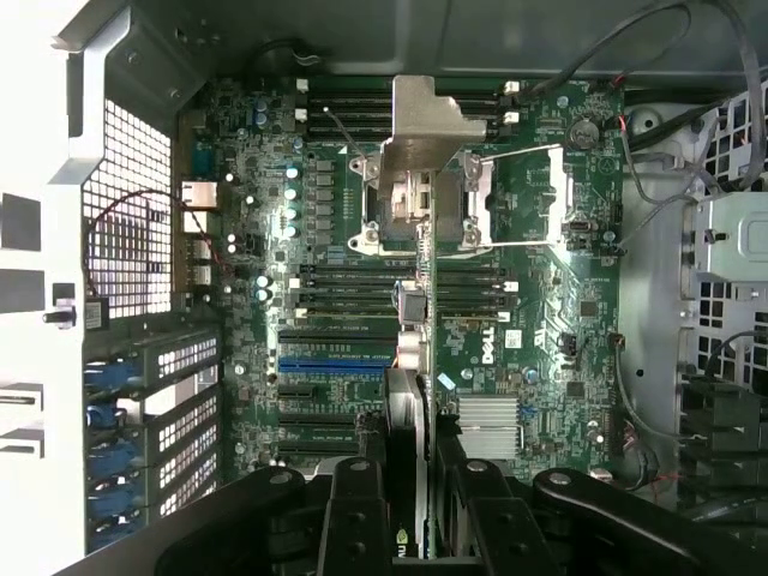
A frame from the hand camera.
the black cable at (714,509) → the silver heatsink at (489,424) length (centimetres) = 13.6
